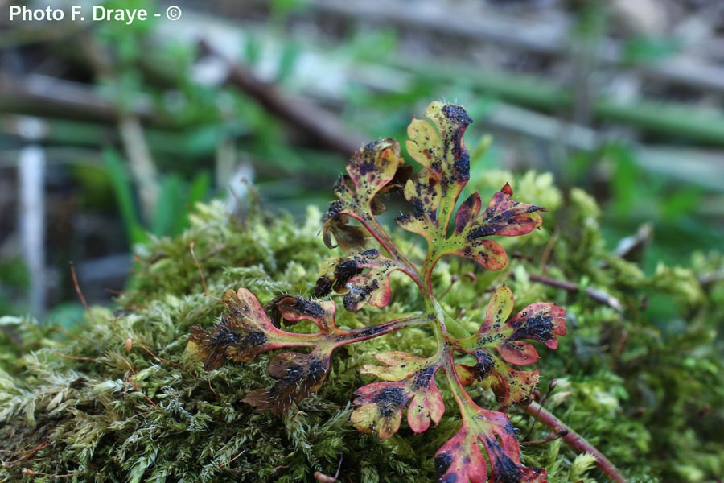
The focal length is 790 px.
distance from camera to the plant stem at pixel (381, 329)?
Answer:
4.6 in.
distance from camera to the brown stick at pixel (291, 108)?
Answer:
13.2 in.
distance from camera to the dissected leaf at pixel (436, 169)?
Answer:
4.9 in.
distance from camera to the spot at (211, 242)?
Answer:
5.9 in.
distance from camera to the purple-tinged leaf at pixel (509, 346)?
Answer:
4.6 in.
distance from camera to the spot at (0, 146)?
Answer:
13.7 in.
